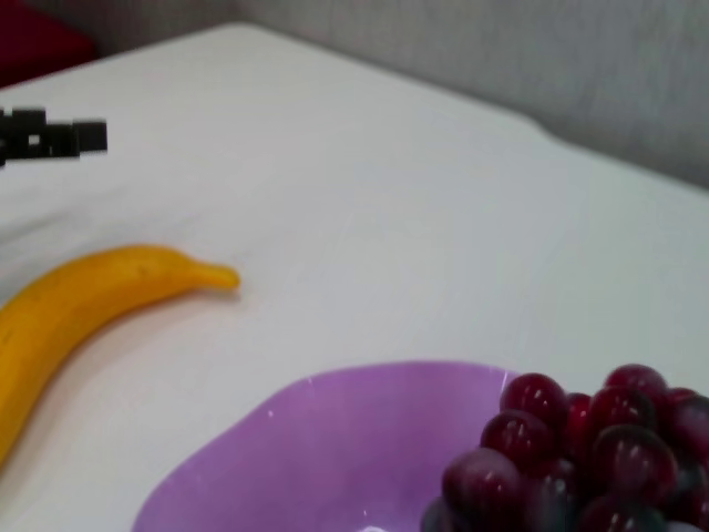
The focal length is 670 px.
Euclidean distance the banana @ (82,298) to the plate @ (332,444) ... 15.8 centimetres.
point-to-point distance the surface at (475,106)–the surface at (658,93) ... 16.0 centimetres.
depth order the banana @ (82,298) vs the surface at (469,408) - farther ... The banana @ (82,298).
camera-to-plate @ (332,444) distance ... 28.9 centimetres.
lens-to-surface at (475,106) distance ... 63.5 centimetres.
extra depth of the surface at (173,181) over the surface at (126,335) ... 13.5 centimetres.
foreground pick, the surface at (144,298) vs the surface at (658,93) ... The surface at (144,298).
